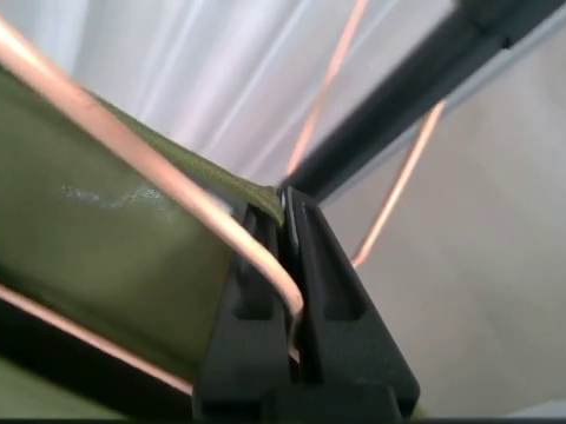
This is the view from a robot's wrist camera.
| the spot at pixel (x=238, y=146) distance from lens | 116.8cm |
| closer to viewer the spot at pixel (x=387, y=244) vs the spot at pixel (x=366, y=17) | the spot at pixel (x=366, y=17) |
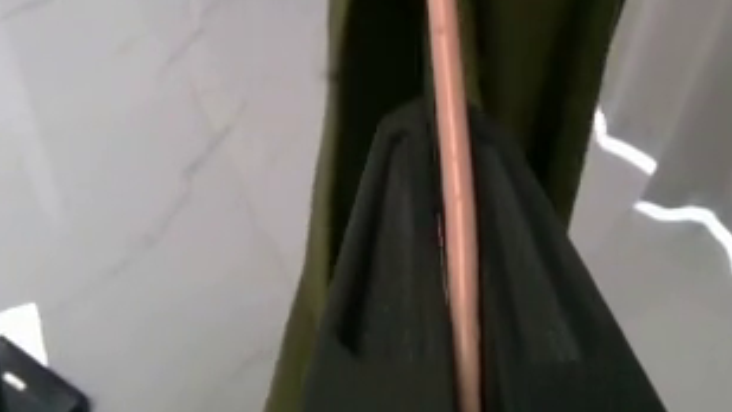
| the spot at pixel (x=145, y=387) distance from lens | 123.1cm |
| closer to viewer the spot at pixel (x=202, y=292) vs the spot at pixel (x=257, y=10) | the spot at pixel (x=202, y=292) |
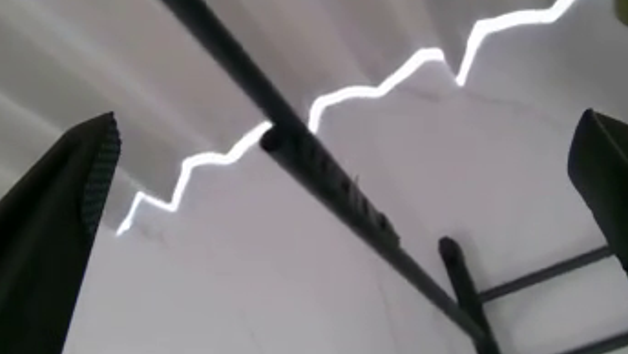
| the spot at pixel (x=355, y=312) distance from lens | 117.5cm |
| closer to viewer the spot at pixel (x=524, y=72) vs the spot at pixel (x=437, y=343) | the spot at pixel (x=437, y=343) |
